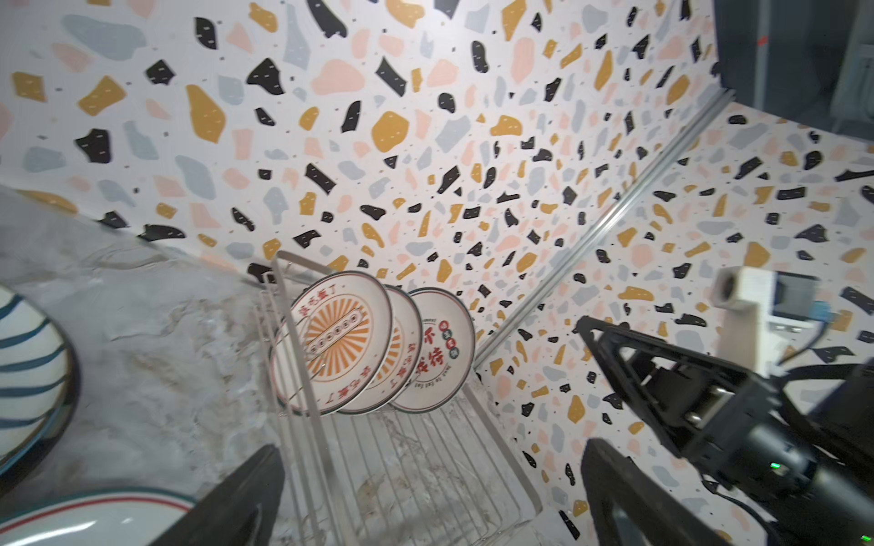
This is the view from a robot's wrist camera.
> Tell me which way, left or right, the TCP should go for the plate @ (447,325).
right
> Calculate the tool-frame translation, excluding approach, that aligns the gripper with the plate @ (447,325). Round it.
0.03 m right / 0.20 m down
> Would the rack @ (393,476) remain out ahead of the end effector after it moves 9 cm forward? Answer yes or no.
yes
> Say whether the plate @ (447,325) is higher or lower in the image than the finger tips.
higher
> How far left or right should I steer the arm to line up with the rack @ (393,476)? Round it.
0.05 m left
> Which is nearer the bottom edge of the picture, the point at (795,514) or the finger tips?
the point at (795,514)
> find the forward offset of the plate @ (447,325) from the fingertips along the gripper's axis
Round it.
0.38 m
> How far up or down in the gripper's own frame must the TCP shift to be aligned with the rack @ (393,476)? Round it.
0.33 m down
